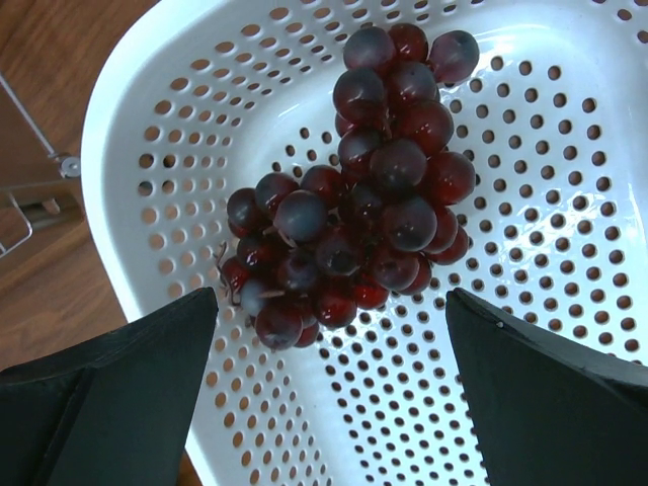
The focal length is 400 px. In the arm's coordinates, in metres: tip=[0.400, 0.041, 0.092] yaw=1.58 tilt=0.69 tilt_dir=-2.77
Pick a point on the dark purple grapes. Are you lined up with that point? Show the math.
Dark purple grapes: at (354, 213)
Spot straight below the gripper: (341, 282)
Offset right in the image ≈ 0.005 m
Offset up in the image ≈ 0.030 m
Image right, in the arm's axes = (cos(yaw), sin(yaw)) = (cos(1.58), sin(1.58)) = (-0.009, 1.000)
Image up, in the arm's axes = (-sin(yaw), cos(yaw)) = (-1.000, -0.009)
Move = offset right × image right + offset up × image up = 0.005 × (-0.009, 1.000) + 0.030 × (-1.000, -0.009) = (-0.030, 0.005) m
Target = tip + move = (0.400, 0.041) + (-0.030, 0.005) = (0.370, 0.046) m
Length of the move = √((-0.030)² + 0.005²) = 0.030 m
Lined up (within 0.02 m)? 0.030 ≥ 0.02, so no
